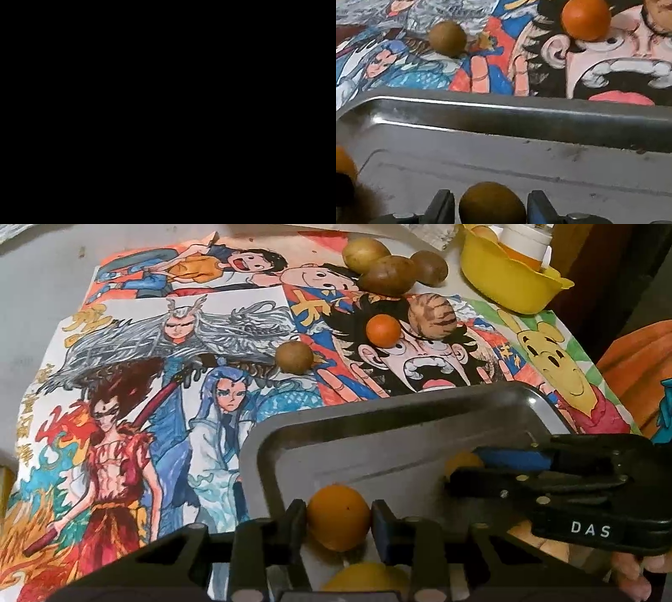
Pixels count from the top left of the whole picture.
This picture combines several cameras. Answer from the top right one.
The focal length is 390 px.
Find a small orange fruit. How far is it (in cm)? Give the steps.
Location: (585, 17)
Endpoints: (560, 18), (611, 18)
Apparent size = 611 − 560 = 51 px
Physical size ≈ 3.5 cm
Depth = focal length × physical size / apparent size = 390 × 3.5 / 51 = 26.8 cm
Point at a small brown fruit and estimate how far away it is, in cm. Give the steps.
Location: (447, 37)
Endpoints: (434, 25), (462, 53)
Apparent size = √((462 − 434)² + (53 − 25)²) = 40 px
Physical size ≈ 3.0 cm
Depth = focal length × physical size / apparent size = 390 × 3.0 / 40 = 29.2 cm
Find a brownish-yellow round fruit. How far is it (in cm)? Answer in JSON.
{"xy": [492, 212], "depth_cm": 14.5}
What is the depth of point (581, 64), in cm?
24.8
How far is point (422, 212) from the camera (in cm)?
19.4
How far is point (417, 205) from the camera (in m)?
0.198
